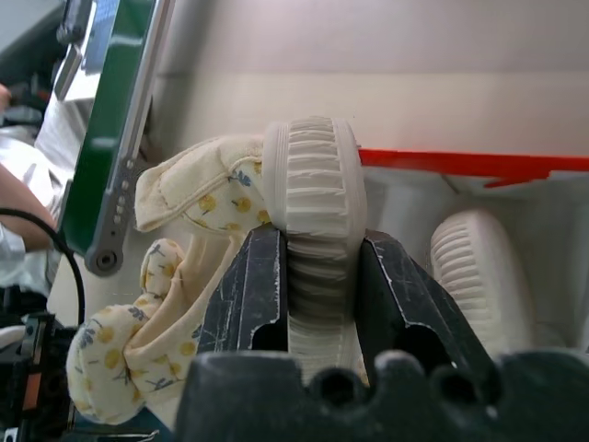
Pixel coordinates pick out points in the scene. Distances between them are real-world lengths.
How far is point (77, 355) located from point (213, 85)?
0.302 m
Identify the one closer to the camera: point (213, 85) or point (77, 355).
Point (77, 355)
How far is point (350, 296) from where the picture was taken?
0.085 m
what is distance of point (348, 178) to the camera
0.084 m
So how far is point (304, 193) from point (350, 296)?
0.026 m
checking depth order, point (304, 193) or point (149, 330) nearer the camera?
Point (304, 193)
camera to point (81, 233) distance pls
0.398 m
Point (348, 178) and point (81, 233): distance?
0.398 m
